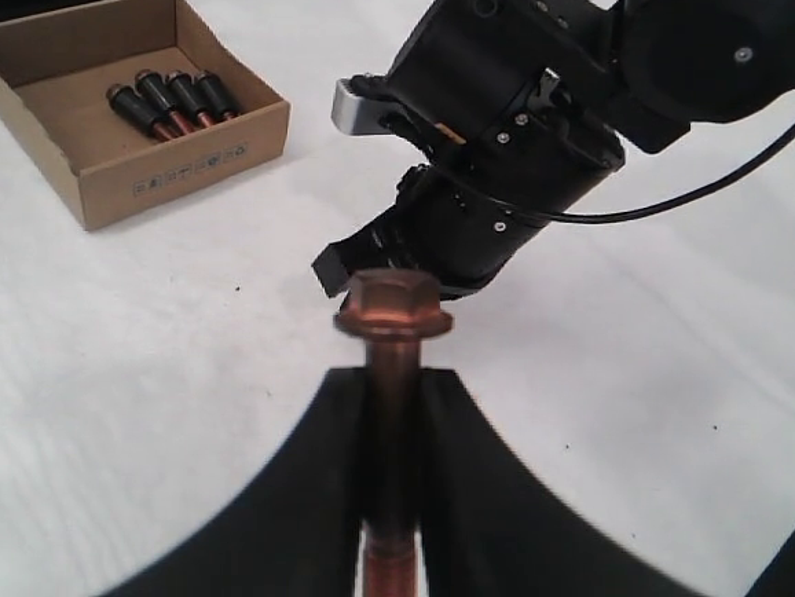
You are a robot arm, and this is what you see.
1. I'd like to know the width of the box.
15.4 cm
2. closer one? the copper bolt at (392, 311) / the box
The copper bolt
